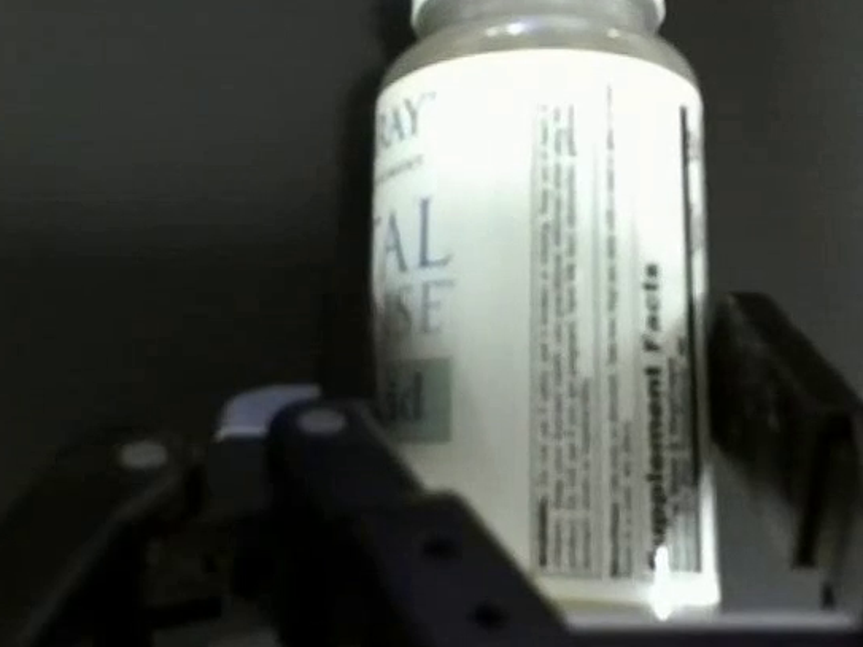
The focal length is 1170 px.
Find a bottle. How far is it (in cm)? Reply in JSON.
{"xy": [536, 162], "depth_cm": 15.7}
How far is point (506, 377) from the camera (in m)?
0.15
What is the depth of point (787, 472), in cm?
13.9
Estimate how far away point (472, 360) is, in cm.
15.5
